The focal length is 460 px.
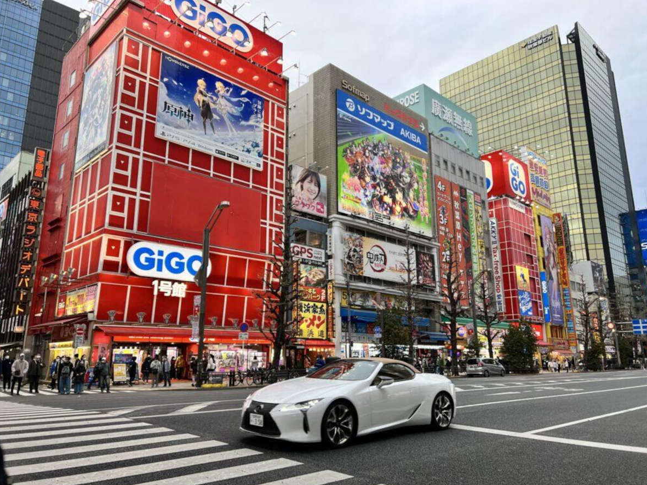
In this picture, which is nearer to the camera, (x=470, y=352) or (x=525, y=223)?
(x=470, y=352)

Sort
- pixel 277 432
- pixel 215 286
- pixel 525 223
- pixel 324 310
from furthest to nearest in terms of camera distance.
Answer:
pixel 525 223 → pixel 324 310 → pixel 215 286 → pixel 277 432

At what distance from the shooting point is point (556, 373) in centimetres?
4614

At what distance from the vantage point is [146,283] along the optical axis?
31048mm

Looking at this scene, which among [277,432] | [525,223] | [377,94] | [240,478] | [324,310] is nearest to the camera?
[240,478]

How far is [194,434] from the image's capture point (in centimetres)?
775

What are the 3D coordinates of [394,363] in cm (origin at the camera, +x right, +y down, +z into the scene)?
(129, 220, 838)

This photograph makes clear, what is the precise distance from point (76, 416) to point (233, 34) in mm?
37706

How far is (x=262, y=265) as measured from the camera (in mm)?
38326

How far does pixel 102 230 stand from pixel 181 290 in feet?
21.3

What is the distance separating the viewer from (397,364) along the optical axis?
27.7ft

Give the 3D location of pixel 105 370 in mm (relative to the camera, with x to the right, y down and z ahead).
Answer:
(-9944, 5860, 21013)

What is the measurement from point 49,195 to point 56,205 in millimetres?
2947

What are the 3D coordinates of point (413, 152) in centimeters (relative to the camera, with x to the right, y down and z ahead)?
(1115, -1112, 5731)

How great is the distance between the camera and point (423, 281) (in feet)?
179

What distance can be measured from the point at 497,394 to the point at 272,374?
1274 cm

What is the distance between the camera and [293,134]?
53440 mm

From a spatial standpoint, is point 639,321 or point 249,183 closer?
point 249,183

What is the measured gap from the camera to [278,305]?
27.5 meters

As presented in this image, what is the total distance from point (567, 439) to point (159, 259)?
28.5 metres

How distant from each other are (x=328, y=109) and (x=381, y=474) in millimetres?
46886

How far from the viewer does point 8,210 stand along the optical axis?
192 ft

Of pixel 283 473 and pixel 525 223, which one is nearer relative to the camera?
pixel 283 473
